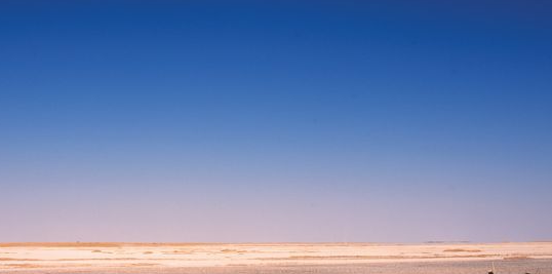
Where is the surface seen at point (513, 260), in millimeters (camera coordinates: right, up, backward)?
(25592, -13312, -70077)

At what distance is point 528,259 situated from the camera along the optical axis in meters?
71.9

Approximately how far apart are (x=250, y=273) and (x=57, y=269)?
53.6ft

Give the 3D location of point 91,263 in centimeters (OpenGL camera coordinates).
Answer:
(-1796, -1234, -6237)

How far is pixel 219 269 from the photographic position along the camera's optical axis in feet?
173

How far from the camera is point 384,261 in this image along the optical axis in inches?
2686

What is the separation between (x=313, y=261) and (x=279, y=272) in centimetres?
1974

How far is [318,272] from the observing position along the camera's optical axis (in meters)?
48.1

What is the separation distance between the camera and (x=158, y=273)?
1836 inches

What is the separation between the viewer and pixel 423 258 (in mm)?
77952

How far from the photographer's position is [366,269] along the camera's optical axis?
52069 millimetres

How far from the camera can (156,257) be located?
7892 cm

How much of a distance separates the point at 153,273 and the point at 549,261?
4199 cm

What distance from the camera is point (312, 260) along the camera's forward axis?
70.2 m

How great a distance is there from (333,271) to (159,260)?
27.1 metres

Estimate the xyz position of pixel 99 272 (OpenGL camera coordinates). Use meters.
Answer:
(-13.18, -10.11, -47.64)
